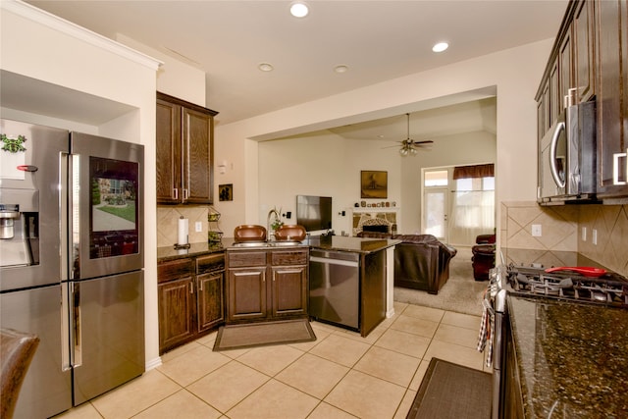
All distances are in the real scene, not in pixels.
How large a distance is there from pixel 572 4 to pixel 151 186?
2998mm

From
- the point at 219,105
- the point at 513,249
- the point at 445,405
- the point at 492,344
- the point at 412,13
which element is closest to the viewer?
the point at 492,344

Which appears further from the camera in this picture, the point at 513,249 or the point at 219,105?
the point at 219,105

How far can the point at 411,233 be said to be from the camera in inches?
321

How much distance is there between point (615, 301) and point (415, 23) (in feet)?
7.73

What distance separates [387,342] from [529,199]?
1.95 metres

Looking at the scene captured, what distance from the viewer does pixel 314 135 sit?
6723mm

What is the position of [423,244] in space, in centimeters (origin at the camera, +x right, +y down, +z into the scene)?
(165, 53, 408)

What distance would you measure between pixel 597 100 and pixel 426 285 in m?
3.53

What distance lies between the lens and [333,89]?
3.63 m

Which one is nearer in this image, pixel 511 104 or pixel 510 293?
pixel 510 293

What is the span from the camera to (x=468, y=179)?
26.1ft

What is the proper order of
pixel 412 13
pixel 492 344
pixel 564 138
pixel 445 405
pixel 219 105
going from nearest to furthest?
pixel 564 138 → pixel 492 344 → pixel 445 405 → pixel 412 13 → pixel 219 105

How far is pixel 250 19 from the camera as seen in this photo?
2273 mm

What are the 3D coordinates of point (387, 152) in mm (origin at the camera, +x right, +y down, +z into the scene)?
(2239, -1744, 8266)

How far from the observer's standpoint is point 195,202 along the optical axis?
2963 mm

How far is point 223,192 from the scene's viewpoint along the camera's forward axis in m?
5.14

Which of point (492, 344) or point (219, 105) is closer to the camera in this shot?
point (492, 344)

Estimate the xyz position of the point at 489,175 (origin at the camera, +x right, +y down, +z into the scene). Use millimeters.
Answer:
(4914, -964, 7570)

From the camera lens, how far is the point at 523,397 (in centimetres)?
61

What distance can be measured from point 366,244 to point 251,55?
7.91 ft

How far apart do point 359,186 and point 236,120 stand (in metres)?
4.35

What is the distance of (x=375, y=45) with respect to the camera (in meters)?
2.64
